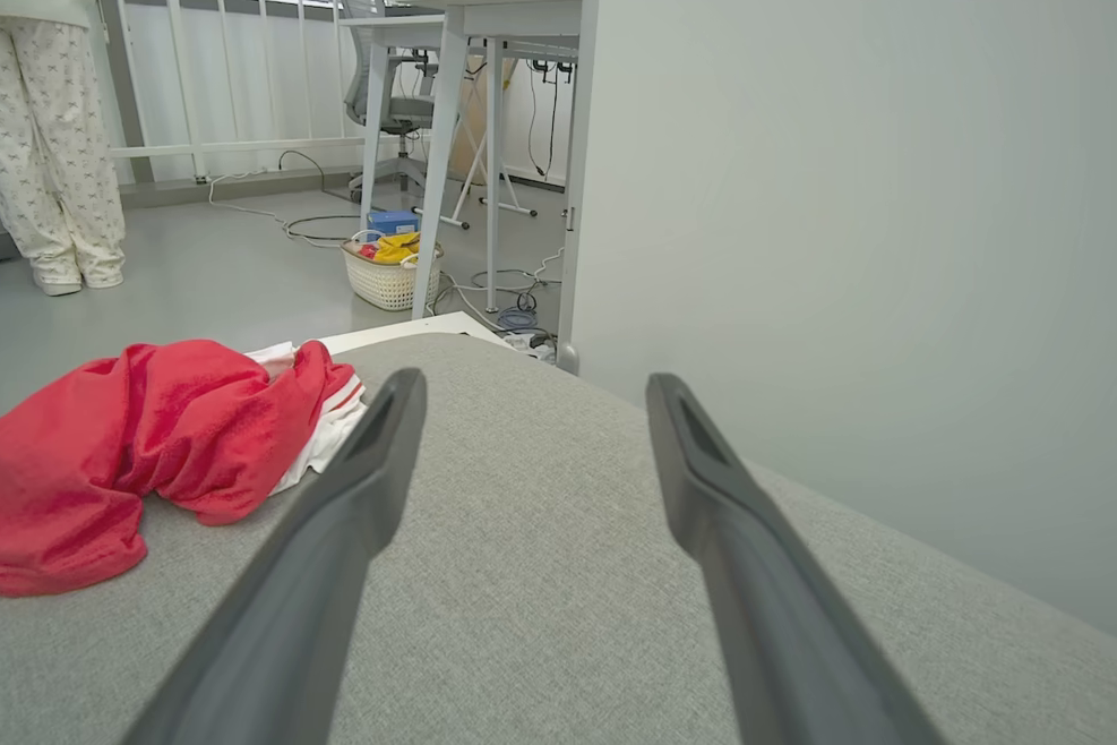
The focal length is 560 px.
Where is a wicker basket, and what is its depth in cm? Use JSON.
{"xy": [384, 282], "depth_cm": 153.7}
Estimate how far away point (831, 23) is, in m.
0.487
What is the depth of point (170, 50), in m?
2.490
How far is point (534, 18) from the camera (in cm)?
88.7
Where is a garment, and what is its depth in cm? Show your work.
Position in the image: (16, 61)
Endpoints: (5, 18), (57, 283)
Size in pixels = √((57 - 5)² + (283 - 18)²) = 270 px
Real size ≈ 68.3 cm
Depth = focal length · real size / size in pixels = 560 · 68.3 / 270 = 141.7 cm
